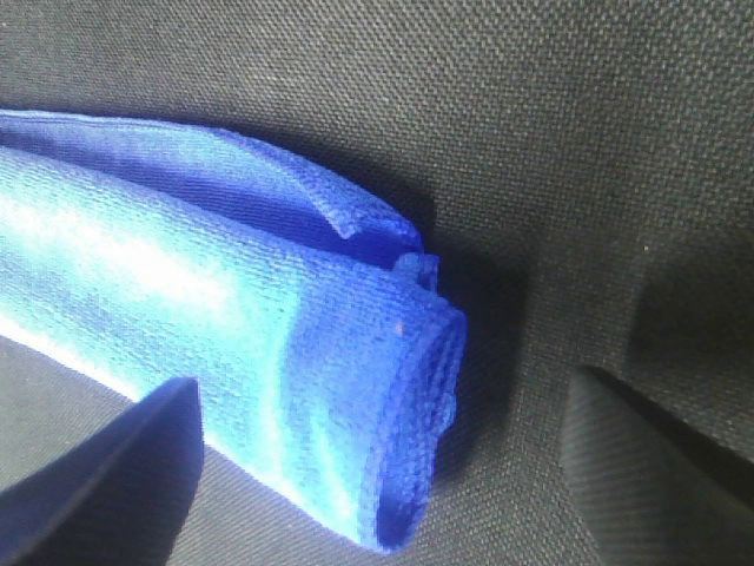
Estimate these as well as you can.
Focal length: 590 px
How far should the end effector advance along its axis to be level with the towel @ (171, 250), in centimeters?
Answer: 4.7 cm
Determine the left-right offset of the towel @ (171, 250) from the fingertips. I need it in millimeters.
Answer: left: 54 mm
